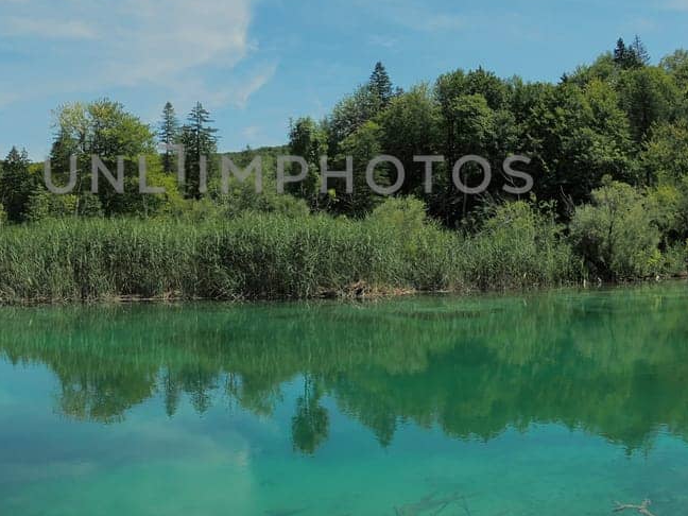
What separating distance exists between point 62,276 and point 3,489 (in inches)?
608

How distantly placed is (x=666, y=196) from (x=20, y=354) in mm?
24908

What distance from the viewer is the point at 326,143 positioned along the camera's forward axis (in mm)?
52586

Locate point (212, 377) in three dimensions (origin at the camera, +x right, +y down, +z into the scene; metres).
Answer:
(-1.81, 1.58, 12.24)

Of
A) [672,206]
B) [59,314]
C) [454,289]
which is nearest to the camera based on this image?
[59,314]

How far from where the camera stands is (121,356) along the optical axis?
1395 centimetres

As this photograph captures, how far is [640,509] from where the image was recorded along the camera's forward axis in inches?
255

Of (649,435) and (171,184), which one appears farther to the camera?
(171,184)

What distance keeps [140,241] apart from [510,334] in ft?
32.6

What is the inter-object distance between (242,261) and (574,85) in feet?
79.3

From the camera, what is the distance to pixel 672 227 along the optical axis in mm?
32006

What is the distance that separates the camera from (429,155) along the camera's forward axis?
44.2 m

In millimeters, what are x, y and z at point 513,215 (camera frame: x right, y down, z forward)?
(5310, -1465, 28790)

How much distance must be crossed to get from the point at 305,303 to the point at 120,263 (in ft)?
15.4

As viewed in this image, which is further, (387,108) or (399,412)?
(387,108)

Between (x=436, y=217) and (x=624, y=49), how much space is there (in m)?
29.0

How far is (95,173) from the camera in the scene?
41.0 m

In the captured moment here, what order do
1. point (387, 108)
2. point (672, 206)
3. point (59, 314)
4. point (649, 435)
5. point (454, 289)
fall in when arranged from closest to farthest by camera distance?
1. point (649, 435)
2. point (59, 314)
3. point (454, 289)
4. point (672, 206)
5. point (387, 108)

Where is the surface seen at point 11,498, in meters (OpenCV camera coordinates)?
(-2.56, 1.82, 6.90)

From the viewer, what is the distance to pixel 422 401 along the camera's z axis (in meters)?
10.6

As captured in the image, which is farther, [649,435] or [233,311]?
[233,311]

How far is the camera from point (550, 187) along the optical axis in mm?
39136

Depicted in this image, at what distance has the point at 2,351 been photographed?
14.4m
